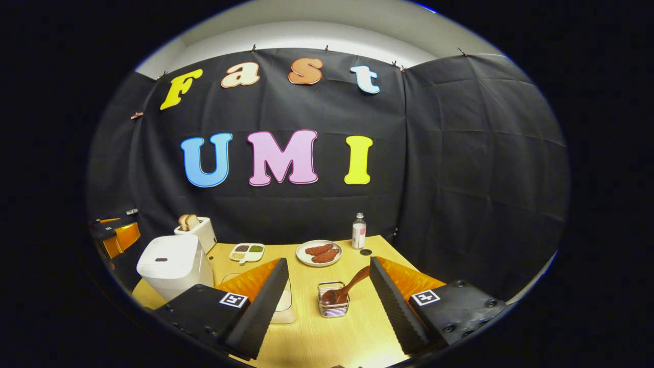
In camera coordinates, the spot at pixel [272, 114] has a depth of 30 inches.
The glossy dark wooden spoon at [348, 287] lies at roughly 13 inches from the camera.
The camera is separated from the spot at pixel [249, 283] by 3 inches.
